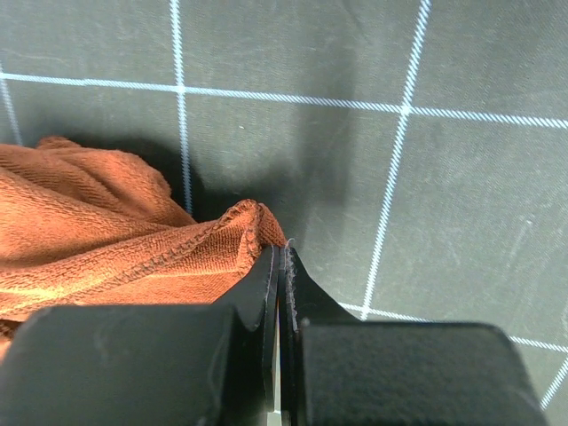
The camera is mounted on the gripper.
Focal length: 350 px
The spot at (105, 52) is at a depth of 6.6 inches.
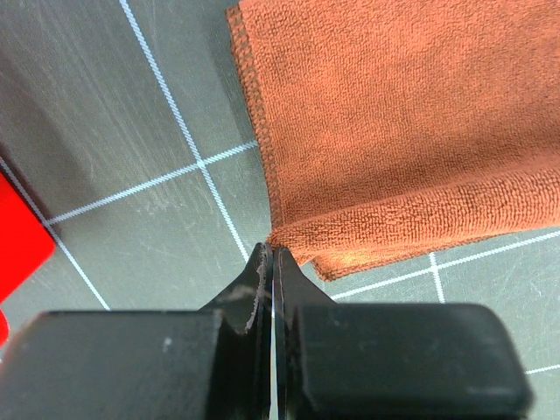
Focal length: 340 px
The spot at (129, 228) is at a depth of 8.0 inches.
